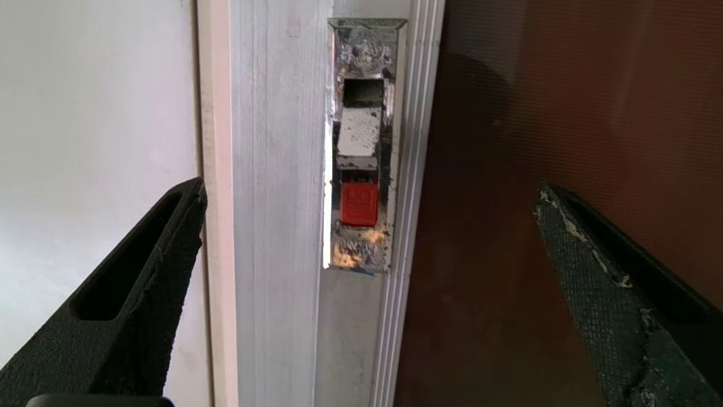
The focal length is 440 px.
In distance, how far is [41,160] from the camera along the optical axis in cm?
45.0

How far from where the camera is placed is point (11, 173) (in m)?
0.459

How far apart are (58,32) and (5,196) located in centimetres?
19.9

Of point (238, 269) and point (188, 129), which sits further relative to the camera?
point (188, 129)

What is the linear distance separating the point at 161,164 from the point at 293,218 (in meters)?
0.320

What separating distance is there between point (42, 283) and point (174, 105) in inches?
11.06

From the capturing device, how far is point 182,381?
0.504 metres

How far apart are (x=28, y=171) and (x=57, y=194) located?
40mm

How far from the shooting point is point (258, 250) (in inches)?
7.10

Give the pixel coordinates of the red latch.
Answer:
(359, 202)

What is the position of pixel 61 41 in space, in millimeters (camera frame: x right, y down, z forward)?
(-296, -160, 413)

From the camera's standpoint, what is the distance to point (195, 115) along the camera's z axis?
41.9 centimetres

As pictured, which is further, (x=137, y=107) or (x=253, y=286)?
(x=137, y=107)

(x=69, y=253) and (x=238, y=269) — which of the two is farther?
(x=69, y=253)

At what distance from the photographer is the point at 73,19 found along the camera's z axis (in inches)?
15.96

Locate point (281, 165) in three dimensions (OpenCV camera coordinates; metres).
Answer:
(-0.031, -0.015, 0.170)

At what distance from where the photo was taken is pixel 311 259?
177mm

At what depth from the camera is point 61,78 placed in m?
0.424
